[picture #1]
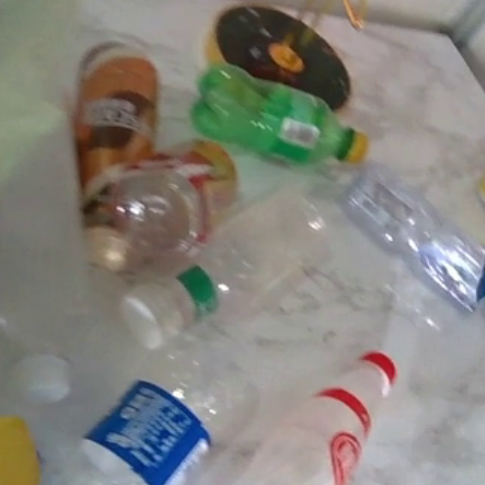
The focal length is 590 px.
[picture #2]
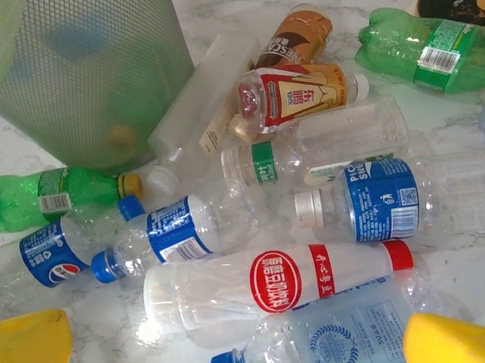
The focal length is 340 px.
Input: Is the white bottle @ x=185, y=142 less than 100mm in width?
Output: yes
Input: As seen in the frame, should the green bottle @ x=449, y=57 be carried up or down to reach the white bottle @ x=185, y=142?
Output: down
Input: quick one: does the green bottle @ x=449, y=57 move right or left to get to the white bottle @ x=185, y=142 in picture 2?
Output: left
